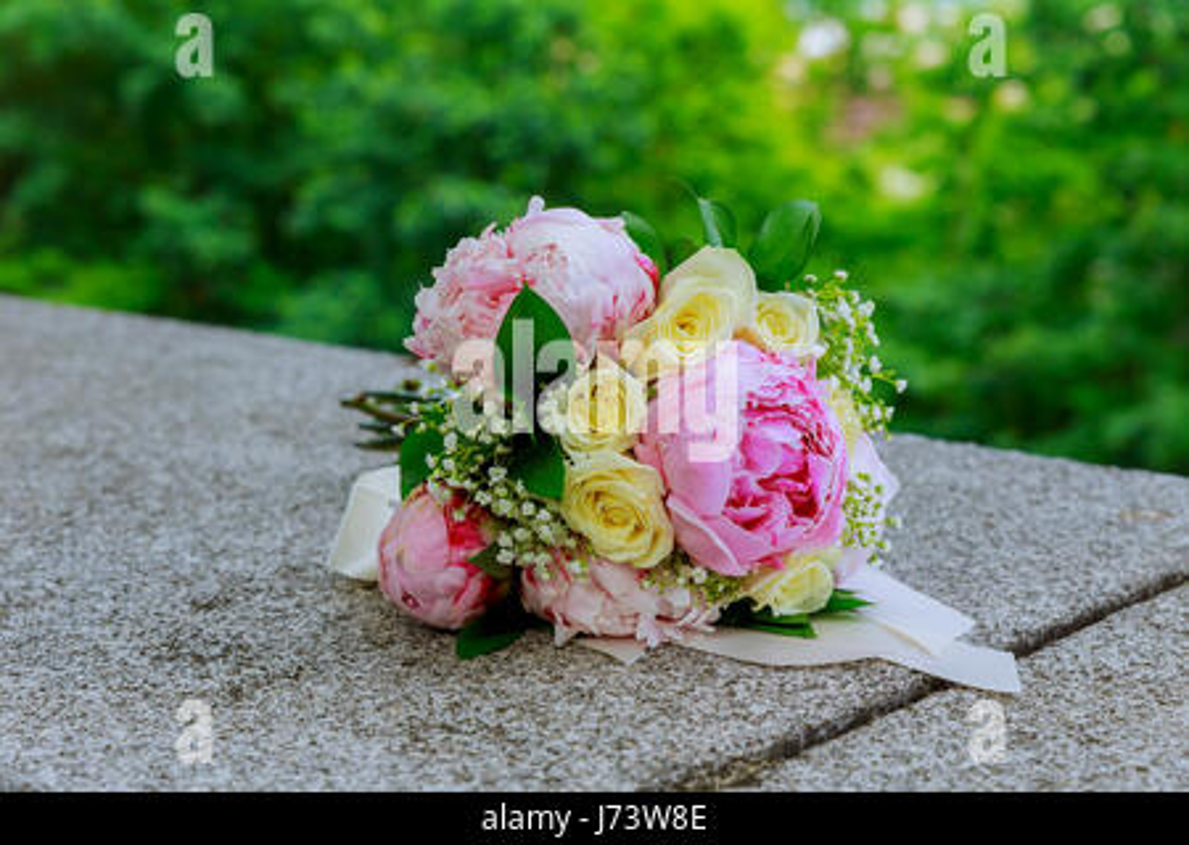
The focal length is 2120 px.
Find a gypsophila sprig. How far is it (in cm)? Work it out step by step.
Location: (854, 349)
Edges: (828, 278), (883, 431)
Size in the image = sqrt((883 - 828)^2 + (431 - 278)^2) = 163 px
True size: about 8.0 cm
Depth = focal length * true size / size in the image = 2120 * 8.0 / 163 = 104.0 cm
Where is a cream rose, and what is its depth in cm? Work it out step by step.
Location: (693, 312)
Edges: (632, 371), (746, 262)
Size in the image = sqrt((746 - 632)^2 + (371 - 262)^2) = 158 px
True size: about 7.3 cm
Depth = focal length * true size / size in the image = 2120 * 7.3 / 158 = 97.9 cm
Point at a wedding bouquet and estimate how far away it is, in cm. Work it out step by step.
Location: (638, 447)
Edges: (347, 405), (891, 473)
Size in the image = sqrt((891 - 347)^2 + (473 - 405)^2) = 548 px
True size: about 25.4 cm
Depth = focal length * true size / size in the image = 2120 * 25.4 / 548 = 98.3 cm
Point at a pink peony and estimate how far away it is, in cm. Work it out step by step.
Location: (542, 265)
Edges: (418, 304), (648, 260)
Size in the image = sqrt((648 - 418)^2 + (304 - 260)^2) = 234 px
True size: about 10.8 cm
Depth = focal length * true size / size in the image = 2120 * 10.8 / 234 = 97.8 cm
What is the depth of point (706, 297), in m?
0.99
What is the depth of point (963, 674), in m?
0.98
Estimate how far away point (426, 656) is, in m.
1.01
